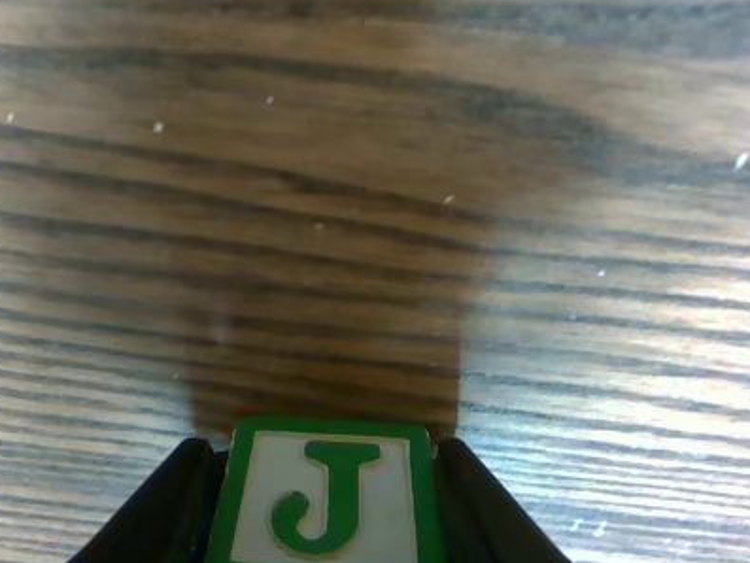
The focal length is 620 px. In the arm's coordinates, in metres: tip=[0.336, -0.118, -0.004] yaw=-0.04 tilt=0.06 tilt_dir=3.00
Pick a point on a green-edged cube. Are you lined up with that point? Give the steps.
Green-edged cube: pixel (327, 529)
Going straight down, the gripper lands at: (302, 449)
Error right in the picture ~ 0.005 m
Error up in the picture ~ 0.005 m (measured parallel to the ground, though from here the point appears below the landing spot)
Picture right, in the arm's axes = (cos(yaw), sin(yaw)) = (cos(-0.04), sin(-0.04)) = (0.999, -0.040)
Picture up, in the arm's axes = (-sin(yaw), cos(yaw)) = (0.040, 0.999)
Move = error right * picture right + error up * picture up = 0.005 * (0.999, -0.040) + 0.005 * (0.040, 0.999) = (0.005, 0.005) m
Target = tip + move = (0.336, -0.118) + (0.005, 0.005) = (0.341, -0.113) m
Distance to move = sqrt(0.005**2 + 0.005**2) = 0.007 m
Lined up (within 0.02 m)? 0.007 < 0.02, so yes
